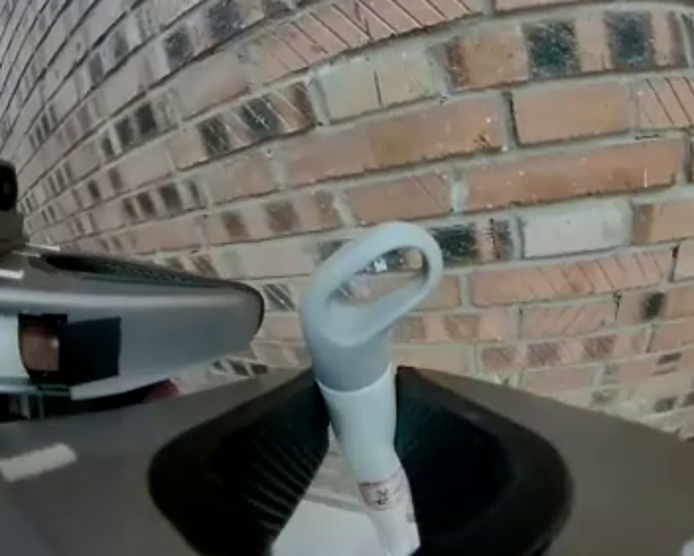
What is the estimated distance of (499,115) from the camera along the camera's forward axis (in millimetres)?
220

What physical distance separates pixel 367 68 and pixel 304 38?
7.3 centimetres

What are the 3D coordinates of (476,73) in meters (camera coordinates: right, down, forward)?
(0.113, -0.177, 0.207)

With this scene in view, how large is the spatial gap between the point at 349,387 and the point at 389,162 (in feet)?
0.806

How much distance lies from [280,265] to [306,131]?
189 millimetres

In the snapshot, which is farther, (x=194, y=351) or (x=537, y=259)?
(x=537, y=259)

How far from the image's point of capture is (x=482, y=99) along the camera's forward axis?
0.714 feet

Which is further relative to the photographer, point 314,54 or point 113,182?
point 113,182

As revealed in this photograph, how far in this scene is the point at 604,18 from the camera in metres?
0.137

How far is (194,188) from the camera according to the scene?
38.7 centimetres

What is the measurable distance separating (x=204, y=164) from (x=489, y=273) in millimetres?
383

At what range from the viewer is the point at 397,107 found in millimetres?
247

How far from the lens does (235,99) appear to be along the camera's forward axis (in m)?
0.293

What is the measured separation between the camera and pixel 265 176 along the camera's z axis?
1.111 feet

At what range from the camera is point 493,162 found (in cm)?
24.6

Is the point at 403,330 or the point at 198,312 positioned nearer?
the point at 198,312

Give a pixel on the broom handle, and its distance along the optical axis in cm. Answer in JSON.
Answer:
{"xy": [355, 373], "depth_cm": 8.6}

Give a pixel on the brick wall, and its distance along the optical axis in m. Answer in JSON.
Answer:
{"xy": [590, 117], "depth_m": 0.191}

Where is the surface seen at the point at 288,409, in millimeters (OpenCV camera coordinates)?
(-17, 37, 83)
